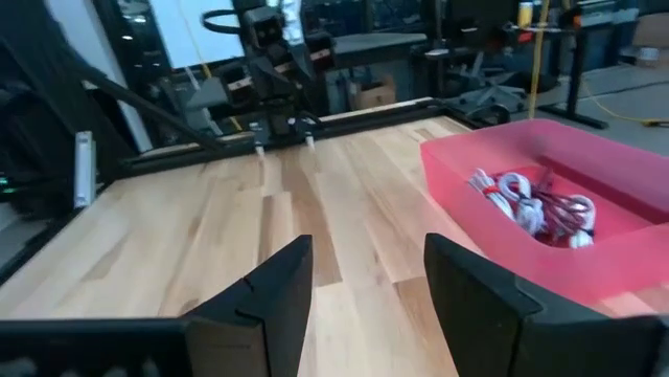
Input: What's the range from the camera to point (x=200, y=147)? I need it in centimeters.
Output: 75.0 cm.
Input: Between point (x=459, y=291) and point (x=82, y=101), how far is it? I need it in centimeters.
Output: 76.3 cm.
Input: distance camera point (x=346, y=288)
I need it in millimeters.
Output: 328 mm.
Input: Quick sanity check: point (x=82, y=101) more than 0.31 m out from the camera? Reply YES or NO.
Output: YES.
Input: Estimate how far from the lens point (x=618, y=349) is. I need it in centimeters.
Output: 4.1 cm.
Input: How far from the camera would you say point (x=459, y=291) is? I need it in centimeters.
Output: 8.1 cm.
